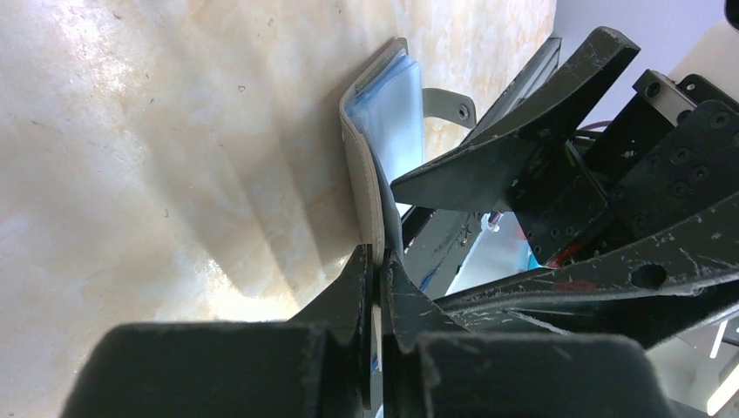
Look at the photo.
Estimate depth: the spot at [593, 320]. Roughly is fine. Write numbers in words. Fourteen centimetres
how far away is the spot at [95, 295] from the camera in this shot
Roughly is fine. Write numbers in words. Eleven centimetres
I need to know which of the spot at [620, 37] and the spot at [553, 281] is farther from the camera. The spot at [620, 37]
